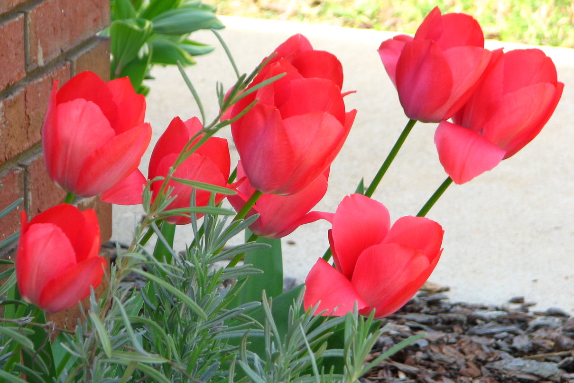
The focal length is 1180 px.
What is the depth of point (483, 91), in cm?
86.0
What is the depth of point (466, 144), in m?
0.862
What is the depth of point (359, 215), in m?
0.779
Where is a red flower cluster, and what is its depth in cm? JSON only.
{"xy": [470, 91], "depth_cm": 85.4}
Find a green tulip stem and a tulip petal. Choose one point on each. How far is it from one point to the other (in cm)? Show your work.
Green tulip stem: at (389, 158), depth ≈ 89.9 cm
Tulip petal: at (77, 140), depth ≈ 70.8 cm
Gap across the image ≈ 21.0 cm
Depth gap = 89.9 − 70.8 = 19.1 cm
Straight-line distance = √(gap across the image² + depth gap²) = √(21.0² + 19.1²) = 28.4 cm
